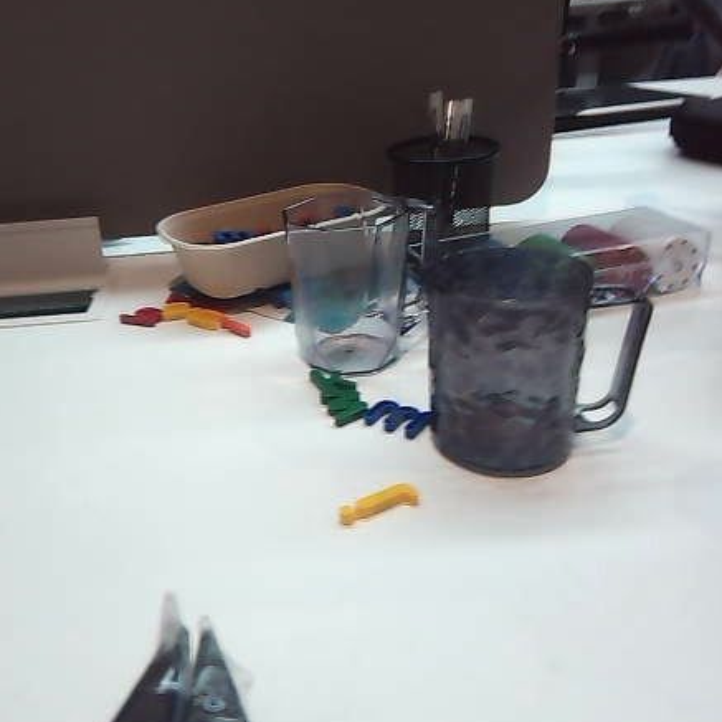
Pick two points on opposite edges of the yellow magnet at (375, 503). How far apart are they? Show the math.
True size ≈ 4.2 cm
Edge pixels: (338, 515), (417, 491)
Apparent size = √((417 − 338)² + (515 − 491)²) = 83 px
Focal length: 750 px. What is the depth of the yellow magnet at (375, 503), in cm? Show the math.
Depth = focal length × true size ÷ apparent size = 750 × 4.2 ÷ 83 = 38.0 cm
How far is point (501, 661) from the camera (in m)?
0.282
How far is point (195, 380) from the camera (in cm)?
50.1
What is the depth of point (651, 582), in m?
0.311
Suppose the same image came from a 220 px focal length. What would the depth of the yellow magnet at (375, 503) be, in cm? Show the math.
Depth = focal length × true size ÷ apparent size = 220 × 4.2 ÷ 83 = 11.1 cm
